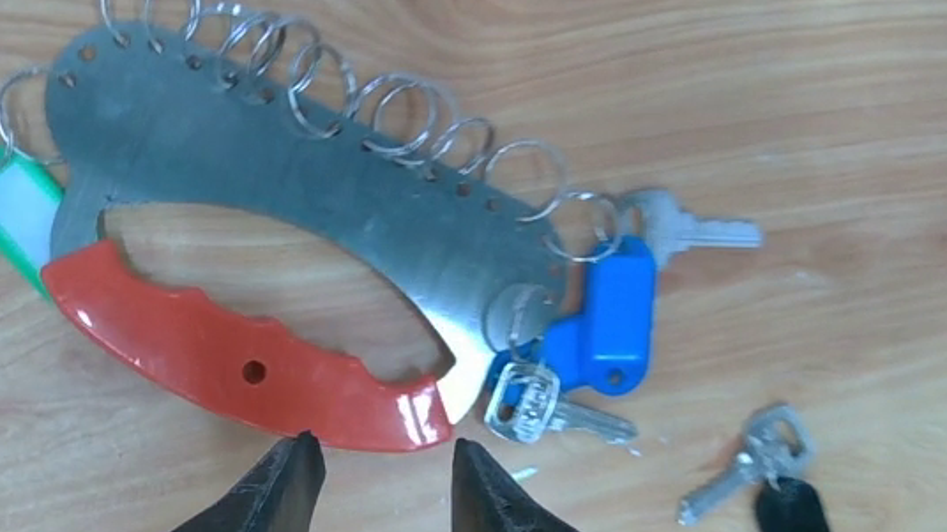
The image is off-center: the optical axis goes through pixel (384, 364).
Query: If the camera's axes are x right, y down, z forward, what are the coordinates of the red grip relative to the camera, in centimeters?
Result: (-4.2, -0.2, 20.6)
